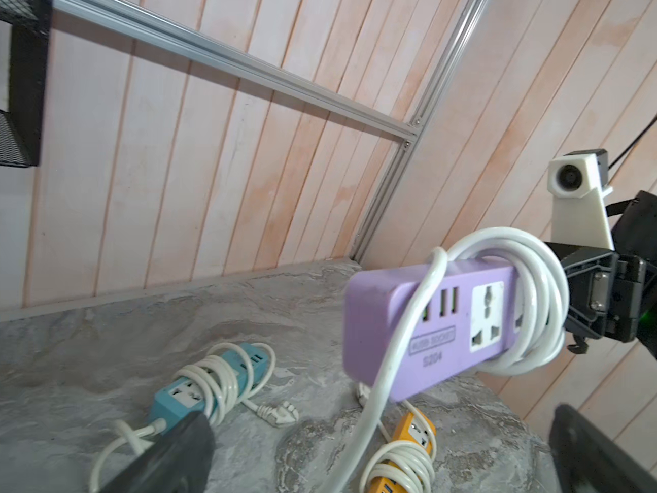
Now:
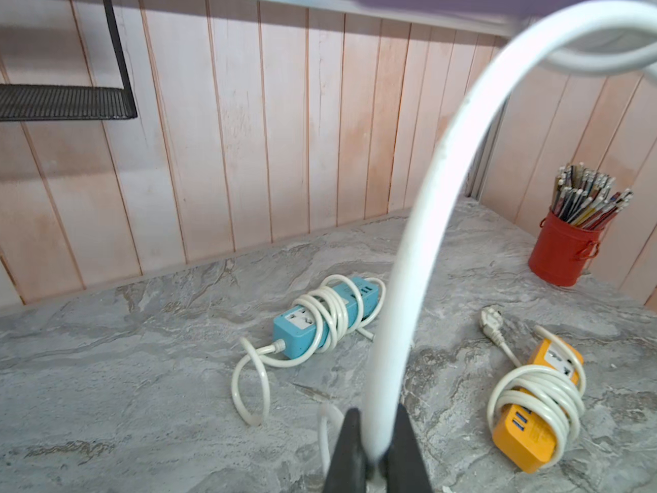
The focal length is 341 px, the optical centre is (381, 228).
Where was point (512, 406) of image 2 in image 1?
[382, 479]
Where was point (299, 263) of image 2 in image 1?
[178, 318]
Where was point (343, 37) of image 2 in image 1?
[269, 105]
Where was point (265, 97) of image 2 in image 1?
[175, 142]
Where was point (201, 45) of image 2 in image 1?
[115, 78]
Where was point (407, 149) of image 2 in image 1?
[306, 210]
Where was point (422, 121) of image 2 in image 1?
[325, 188]
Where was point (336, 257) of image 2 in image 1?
[222, 314]
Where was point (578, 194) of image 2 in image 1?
hidden
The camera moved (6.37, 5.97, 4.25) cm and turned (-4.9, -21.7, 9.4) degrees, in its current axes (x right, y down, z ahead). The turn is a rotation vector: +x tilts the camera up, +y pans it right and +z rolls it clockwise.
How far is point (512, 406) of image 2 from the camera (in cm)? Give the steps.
Same point in image 1: (382, 479)
Lens distortion: small, but non-square pixels can throw off triangulation
Depth ≈ 35.8 cm
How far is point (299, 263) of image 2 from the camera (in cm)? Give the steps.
Same point in image 1: (178, 318)
Lens distortion: small
Corrected for the turn = (178, 318) rotated by (4.9, 21.7, -9.4) degrees = (340, 296)
Shift in x = 340 − 299 = 41 px
Pixels from centre = 340 − 381 = -41 px
Depth = (focal length × move right − pixels from centre × move ahead) ÷ shift = (341 × 6.37 − (-41) × 4.25) ÷ 41 = (2172.17 − (-174.25)) ÷ 41 = 2346.42 ÷ 41 = 57.2 cm
